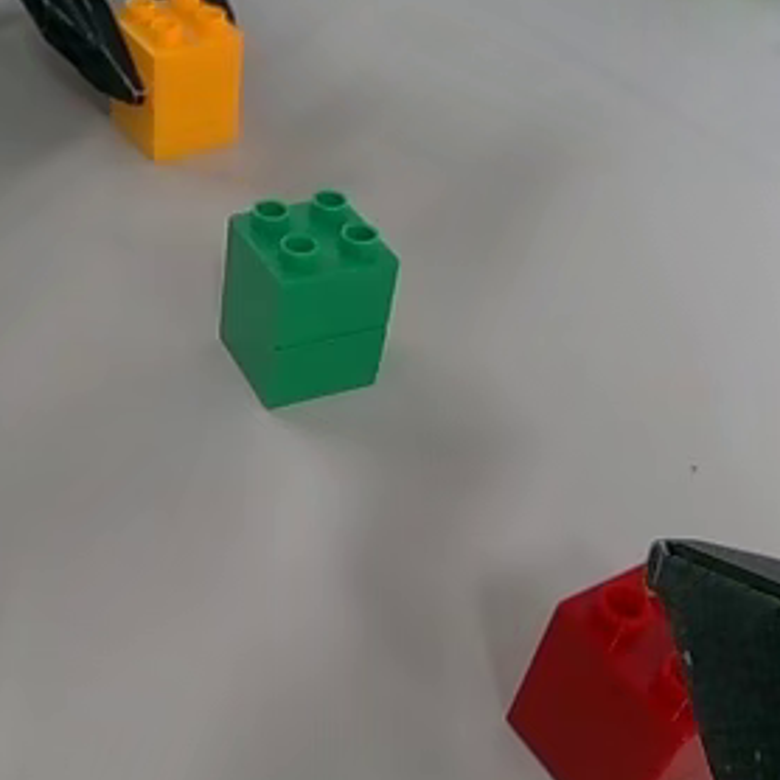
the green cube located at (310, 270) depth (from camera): 25.8cm
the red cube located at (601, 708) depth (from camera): 19.4cm
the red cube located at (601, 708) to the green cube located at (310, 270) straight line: 11.9cm
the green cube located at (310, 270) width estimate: 4.3cm
